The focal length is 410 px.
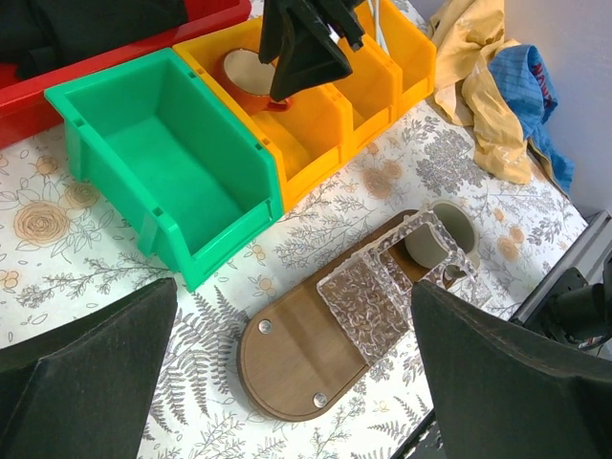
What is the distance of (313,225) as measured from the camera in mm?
451

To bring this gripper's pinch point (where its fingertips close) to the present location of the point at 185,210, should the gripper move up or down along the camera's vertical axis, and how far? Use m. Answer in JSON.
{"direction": "up", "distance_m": 0.038}

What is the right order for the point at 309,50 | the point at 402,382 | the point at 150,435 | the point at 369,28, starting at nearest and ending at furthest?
1. the point at 150,435
2. the point at 309,50
3. the point at 402,382
4. the point at 369,28

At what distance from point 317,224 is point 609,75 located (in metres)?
0.585

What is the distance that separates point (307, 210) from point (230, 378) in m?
0.195

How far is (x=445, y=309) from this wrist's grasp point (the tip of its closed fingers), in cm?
5.4

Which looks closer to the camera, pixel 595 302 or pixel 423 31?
pixel 595 302

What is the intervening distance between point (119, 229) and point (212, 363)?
14.3cm

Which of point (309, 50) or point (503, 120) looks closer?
point (309, 50)

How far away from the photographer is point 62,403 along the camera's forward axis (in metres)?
0.077

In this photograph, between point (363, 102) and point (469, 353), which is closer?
point (469, 353)

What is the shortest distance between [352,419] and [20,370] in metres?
0.352

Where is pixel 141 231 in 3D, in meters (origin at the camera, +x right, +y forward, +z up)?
(-0.132, 0.326, -0.002)

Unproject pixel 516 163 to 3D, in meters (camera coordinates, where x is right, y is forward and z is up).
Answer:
(0.330, 0.646, 0.104)

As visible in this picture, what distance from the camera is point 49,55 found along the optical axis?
1.143 feet

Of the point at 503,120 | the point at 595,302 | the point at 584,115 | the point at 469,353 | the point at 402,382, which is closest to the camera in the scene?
the point at 469,353

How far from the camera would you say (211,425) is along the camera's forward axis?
12.64 inches

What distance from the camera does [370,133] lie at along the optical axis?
0.513 m

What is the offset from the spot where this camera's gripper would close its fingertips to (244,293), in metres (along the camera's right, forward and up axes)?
(-0.053, 0.232, -0.039)

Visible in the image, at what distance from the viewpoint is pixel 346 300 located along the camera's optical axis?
15.39 inches

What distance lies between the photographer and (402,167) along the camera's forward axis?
0.559 metres

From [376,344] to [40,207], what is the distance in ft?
1.035

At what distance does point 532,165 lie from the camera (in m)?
0.705

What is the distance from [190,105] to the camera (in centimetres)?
37.8

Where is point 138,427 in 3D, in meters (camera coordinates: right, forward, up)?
(-0.047, 0.113, -0.056)

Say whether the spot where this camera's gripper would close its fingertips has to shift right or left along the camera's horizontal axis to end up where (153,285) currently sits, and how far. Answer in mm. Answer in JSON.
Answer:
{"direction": "left", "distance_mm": 44}

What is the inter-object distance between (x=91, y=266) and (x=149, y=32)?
21.0 cm
